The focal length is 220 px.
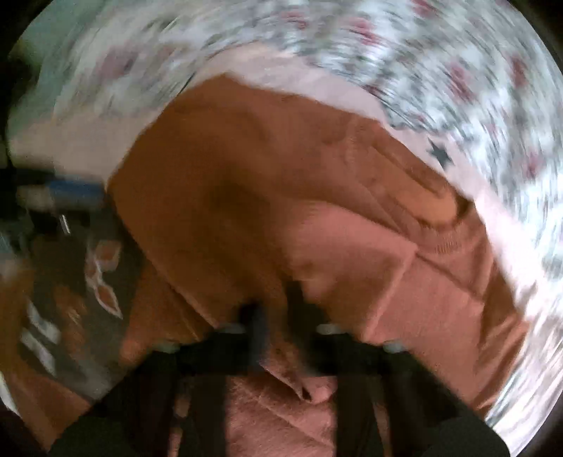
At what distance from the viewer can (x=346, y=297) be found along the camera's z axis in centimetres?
12.7

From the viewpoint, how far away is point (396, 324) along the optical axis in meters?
0.132

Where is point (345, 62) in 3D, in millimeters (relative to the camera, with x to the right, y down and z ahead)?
(104, -269, 252)

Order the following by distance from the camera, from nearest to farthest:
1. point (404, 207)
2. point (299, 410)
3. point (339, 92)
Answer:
point (299, 410) < point (404, 207) < point (339, 92)

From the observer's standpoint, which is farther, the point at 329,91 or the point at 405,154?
the point at 329,91

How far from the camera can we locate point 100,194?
134 mm

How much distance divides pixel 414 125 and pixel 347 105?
0.100 meters

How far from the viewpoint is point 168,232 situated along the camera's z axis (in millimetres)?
131

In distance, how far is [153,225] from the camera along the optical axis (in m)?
0.131

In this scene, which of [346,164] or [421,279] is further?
[346,164]

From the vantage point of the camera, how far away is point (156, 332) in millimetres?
110

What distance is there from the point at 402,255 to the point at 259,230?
4.04 inches

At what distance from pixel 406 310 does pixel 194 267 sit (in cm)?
15.1

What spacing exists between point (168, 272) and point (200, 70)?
35.0cm

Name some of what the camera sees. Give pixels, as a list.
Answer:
- sweatshirt (299, 211)

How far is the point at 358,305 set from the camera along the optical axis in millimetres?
123

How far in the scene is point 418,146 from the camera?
21.7 cm

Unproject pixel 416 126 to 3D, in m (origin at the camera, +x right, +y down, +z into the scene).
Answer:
(0.192, -0.151, 0.234)
